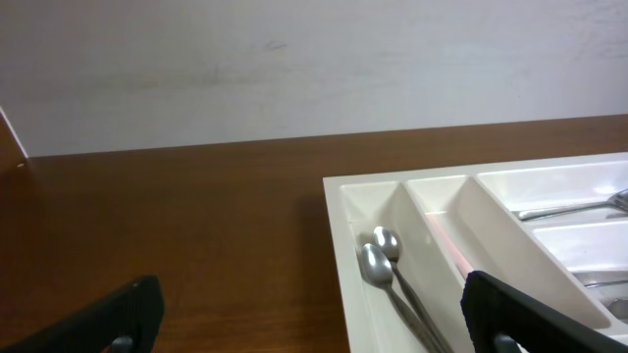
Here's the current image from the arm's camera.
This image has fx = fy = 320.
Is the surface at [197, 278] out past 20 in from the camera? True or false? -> false
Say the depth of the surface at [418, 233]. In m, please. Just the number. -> 0.321
